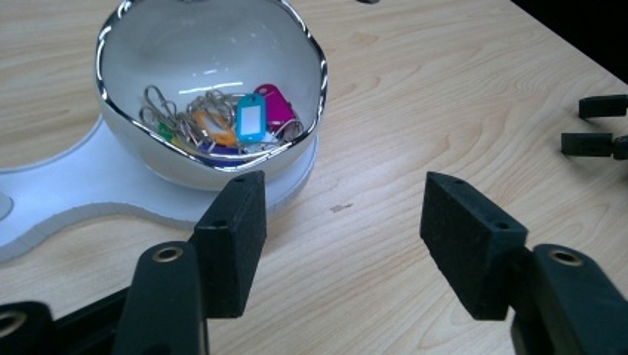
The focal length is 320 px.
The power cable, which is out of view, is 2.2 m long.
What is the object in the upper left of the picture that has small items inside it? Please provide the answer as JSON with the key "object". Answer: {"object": "bowl"}
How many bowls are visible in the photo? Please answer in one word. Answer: One
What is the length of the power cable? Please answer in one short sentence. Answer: The power cable is 2.2 m long.
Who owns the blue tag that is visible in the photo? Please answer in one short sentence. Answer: The owner of the blue tag cannot be determined from the photo.
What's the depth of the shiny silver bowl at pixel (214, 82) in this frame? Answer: roughly 24.3 centimetres
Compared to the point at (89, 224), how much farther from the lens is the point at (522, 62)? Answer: roughly 20.5 centimetres
